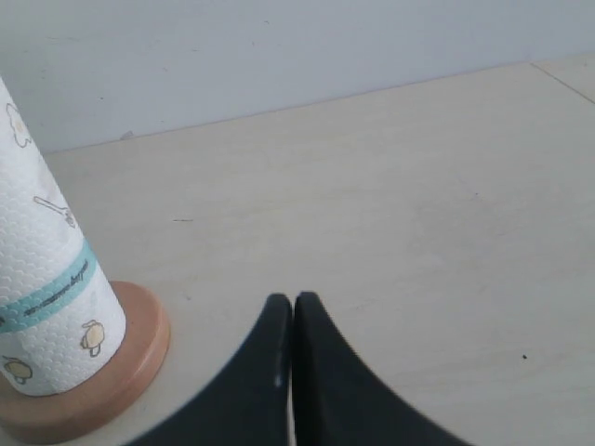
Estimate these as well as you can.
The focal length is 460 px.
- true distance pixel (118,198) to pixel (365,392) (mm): 515
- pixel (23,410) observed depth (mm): 296
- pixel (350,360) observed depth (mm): 85
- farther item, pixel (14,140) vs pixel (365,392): pixel (14,140)
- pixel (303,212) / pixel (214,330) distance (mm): 151
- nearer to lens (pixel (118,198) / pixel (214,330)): pixel (214,330)
